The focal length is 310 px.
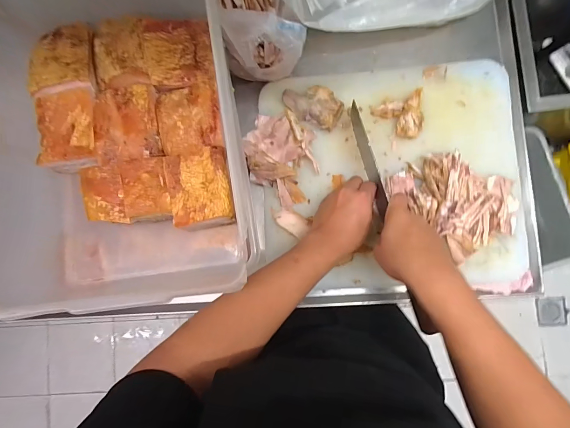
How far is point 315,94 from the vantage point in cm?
48.4

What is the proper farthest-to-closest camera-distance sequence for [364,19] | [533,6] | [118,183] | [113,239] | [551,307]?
[551,307] → [533,6] → [364,19] → [113,239] → [118,183]

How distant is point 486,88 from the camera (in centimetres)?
48.0

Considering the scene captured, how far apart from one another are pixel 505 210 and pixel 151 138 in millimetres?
500

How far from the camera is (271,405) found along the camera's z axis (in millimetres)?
210

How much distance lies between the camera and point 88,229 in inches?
15.56

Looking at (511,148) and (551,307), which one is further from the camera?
(551,307)

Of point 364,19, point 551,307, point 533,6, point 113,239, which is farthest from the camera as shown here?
point 551,307

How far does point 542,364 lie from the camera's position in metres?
1.205

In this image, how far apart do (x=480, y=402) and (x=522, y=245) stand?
0.919 ft

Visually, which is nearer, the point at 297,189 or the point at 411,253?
the point at 411,253

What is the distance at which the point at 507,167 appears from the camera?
474 mm

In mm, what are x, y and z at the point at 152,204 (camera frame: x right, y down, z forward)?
(-149, -11, 350)

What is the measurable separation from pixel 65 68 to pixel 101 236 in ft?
0.675

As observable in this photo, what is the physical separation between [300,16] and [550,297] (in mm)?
1429

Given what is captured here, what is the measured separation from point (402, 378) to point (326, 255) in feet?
0.549

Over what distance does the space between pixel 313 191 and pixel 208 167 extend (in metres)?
0.198

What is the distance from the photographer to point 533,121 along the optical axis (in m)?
0.833

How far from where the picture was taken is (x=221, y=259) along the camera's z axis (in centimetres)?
38.9

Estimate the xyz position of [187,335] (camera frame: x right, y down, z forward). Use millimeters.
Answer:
(-96, 120, 306)

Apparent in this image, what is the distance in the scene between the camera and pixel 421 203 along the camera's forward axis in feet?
1.510

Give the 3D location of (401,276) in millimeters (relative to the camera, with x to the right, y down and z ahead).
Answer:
(134, 72, 354)

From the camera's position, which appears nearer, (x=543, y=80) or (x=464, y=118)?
(x=464, y=118)
